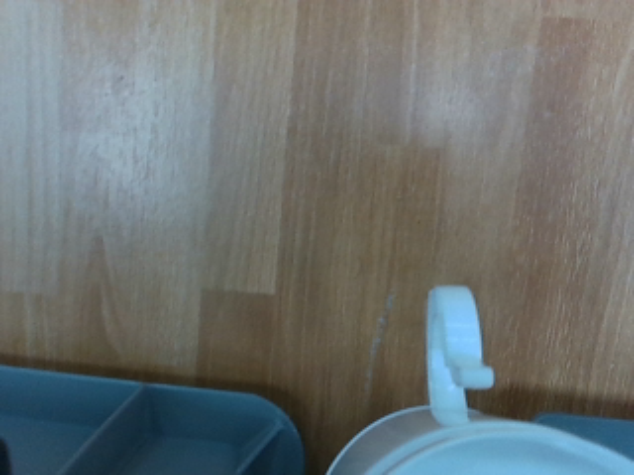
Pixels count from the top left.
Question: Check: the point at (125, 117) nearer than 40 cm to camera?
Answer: Yes.

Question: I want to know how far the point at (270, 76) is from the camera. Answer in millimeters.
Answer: Approx. 210 mm.

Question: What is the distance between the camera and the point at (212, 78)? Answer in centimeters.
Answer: Approx. 21.1 cm.

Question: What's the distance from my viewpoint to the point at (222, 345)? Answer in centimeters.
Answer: Approx. 22.4 cm.

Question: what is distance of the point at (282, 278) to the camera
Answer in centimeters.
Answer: Approx. 21.9 cm.

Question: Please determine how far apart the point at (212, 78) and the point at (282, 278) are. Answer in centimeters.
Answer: Approx. 7.4 cm.

